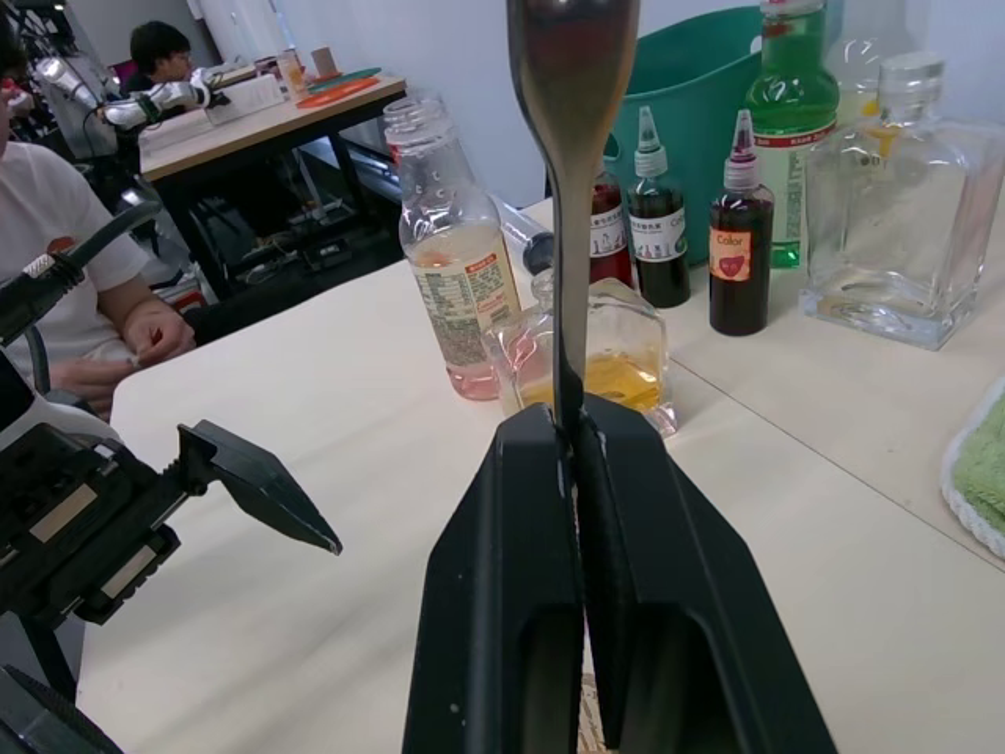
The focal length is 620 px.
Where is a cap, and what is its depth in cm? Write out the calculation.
Location: (650, 156)
Edge pixels: (650, 109), (650, 176)
Span in pixels = 176 - 109 = 67 px
Physical span ≈ 4.3 cm
Distance = focal length × physical span / span in pixels = 620 × 4.3 / 67 = 39.8 cm
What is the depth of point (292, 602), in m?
0.325
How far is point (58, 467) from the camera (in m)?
0.195
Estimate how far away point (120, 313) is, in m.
0.961
